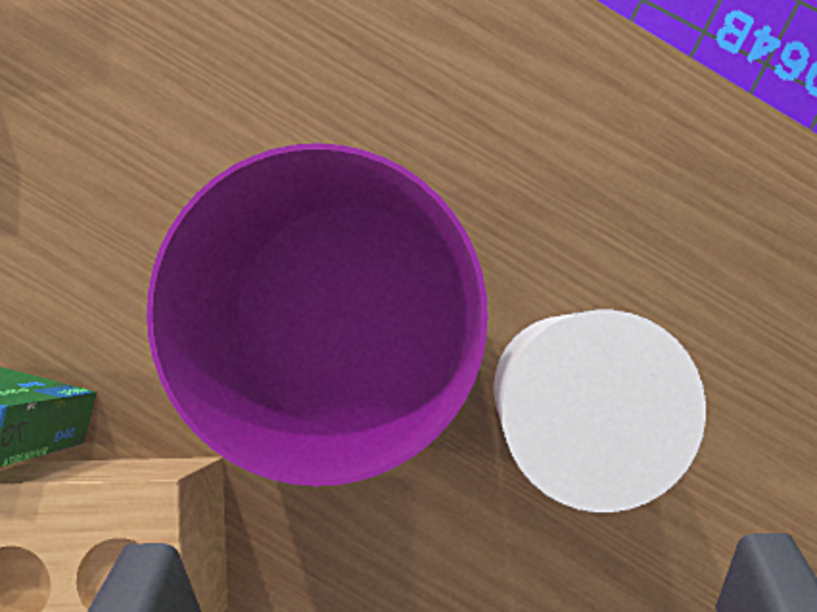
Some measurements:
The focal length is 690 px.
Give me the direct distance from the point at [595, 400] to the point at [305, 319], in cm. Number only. 12.6
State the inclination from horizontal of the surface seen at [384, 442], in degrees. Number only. 81
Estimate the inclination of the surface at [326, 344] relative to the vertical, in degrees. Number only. 90
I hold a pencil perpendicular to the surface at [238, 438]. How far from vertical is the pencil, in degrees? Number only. 87
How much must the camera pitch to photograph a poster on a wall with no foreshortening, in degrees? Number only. 84
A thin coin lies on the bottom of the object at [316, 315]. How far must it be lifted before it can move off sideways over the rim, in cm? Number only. 5.7
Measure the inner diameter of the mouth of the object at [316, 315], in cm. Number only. 10.2
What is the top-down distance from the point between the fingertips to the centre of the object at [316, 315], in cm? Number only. 6.3
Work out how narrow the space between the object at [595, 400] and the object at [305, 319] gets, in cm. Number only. 0.8
